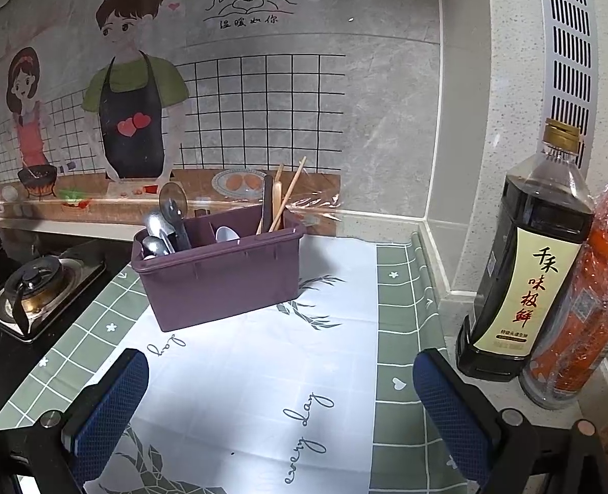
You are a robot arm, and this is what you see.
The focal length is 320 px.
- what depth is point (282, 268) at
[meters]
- 0.375 meters
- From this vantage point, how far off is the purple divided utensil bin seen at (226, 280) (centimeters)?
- 34.6 centimeters
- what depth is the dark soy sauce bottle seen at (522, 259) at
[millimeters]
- 219 millimeters
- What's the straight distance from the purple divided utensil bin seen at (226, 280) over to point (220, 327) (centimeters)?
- 6.1 centimeters
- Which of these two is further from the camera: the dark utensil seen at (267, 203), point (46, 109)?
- Point (46, 109)
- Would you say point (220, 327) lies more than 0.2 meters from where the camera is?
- Yes
